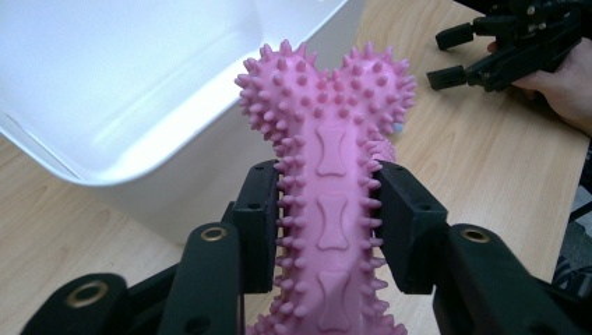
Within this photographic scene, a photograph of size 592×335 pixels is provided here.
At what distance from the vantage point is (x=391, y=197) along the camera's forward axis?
0.272ft

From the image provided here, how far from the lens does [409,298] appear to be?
0.258m

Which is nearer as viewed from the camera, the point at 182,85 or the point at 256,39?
the point at 182,85

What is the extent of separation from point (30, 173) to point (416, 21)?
48.6cm

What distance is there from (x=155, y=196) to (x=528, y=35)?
359 millimetres

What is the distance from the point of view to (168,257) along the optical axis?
258mm

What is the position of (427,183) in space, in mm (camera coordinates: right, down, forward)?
(134, 16, 308)

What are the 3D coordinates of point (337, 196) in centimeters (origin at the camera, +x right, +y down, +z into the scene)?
(1.1, 0.8, 8.1)

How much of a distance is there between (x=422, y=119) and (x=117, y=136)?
0.324 metres

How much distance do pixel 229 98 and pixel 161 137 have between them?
8.3 centimetres

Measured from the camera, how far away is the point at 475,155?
32.7cm

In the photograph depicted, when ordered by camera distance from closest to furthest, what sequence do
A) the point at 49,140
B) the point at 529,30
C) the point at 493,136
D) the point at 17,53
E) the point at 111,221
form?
1. the point at 17,53
2. the point at 49,140
3. the point at 111,221
4. the point at 529,30
5. the point at 493,136

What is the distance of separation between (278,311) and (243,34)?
356mm

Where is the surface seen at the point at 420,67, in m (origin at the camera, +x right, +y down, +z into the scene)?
(0.156, -0.126, 0.379)

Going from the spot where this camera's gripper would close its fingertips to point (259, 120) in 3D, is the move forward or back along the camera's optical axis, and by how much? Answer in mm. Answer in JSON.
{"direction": "back", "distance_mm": 19}

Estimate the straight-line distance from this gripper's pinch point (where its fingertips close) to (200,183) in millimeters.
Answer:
97

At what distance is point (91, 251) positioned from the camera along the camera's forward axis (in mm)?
255

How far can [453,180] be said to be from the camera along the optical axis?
1.021ft

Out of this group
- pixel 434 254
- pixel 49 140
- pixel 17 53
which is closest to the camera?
pixel 434 254

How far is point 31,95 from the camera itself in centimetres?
23.1

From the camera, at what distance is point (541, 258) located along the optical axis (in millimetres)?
281

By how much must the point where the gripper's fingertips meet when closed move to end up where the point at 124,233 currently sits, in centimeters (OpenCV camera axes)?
(-15.9, 5.0, 15.0)

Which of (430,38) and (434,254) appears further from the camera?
(430,38)

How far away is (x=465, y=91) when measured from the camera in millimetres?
367

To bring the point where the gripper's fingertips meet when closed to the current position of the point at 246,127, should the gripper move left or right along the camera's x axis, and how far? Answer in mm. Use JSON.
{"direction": "left", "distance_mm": 39}

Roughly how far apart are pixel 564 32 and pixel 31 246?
507 mm

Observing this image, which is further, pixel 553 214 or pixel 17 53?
pixel 553 214
